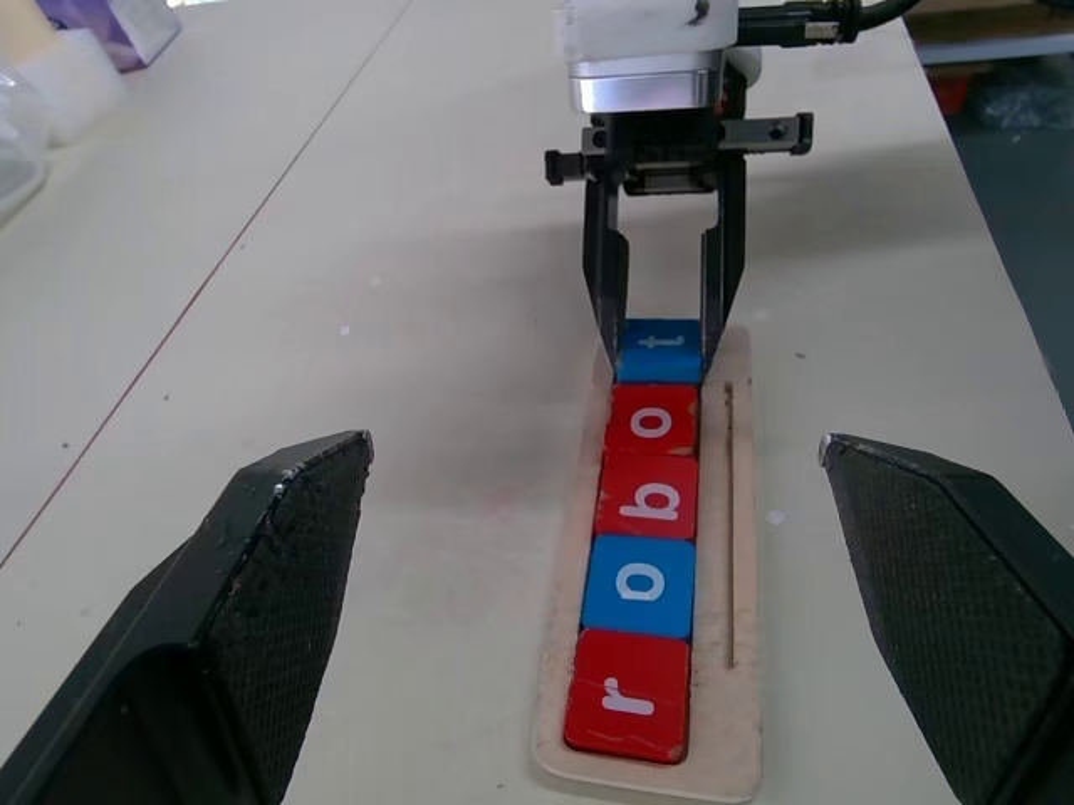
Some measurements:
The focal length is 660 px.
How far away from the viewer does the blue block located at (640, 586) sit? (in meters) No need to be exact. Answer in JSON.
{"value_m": 0.19}
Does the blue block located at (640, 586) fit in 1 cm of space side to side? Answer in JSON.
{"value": false}
